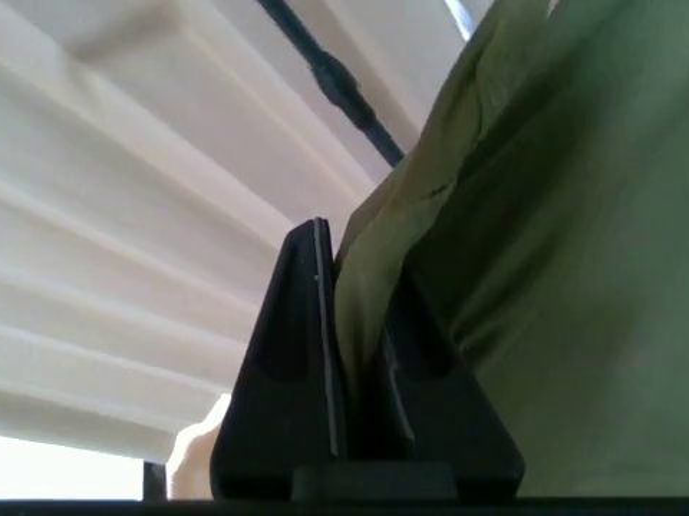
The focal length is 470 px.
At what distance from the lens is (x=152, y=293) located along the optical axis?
3.327 feet

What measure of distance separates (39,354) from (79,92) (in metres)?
0.764

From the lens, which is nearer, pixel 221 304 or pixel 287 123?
pixel 287 123

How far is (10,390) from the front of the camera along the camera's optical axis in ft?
3.724

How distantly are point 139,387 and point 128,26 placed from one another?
107.5cm

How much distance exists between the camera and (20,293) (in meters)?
0.914

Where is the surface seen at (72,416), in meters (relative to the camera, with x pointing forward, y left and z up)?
(1.376, 0.842, -0.493)

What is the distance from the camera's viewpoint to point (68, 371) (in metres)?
1.188

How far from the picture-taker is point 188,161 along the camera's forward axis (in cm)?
76.7

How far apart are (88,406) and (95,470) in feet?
0.880

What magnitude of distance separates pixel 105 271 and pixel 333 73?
67.4cm

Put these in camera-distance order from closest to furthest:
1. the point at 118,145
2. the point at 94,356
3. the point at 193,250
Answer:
1. the point at 118,145
2. the point at 193,250
3. the point at 94,356

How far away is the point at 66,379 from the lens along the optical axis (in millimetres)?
1211

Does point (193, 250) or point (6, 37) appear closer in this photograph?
point (6, 37)

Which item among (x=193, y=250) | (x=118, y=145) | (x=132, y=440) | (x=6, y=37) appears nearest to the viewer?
(x=6, y=37)

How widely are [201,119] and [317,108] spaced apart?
186 mm

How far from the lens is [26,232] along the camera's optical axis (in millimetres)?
796

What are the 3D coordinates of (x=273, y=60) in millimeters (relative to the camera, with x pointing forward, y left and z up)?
(674, 103, 288)

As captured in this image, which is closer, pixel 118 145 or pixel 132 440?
pixel 118 145

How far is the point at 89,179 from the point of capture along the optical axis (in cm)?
74.6

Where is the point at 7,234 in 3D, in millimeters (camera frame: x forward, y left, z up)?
(789, 605, 43)

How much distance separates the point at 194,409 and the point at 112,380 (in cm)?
35.1

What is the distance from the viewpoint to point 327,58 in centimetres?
49.7
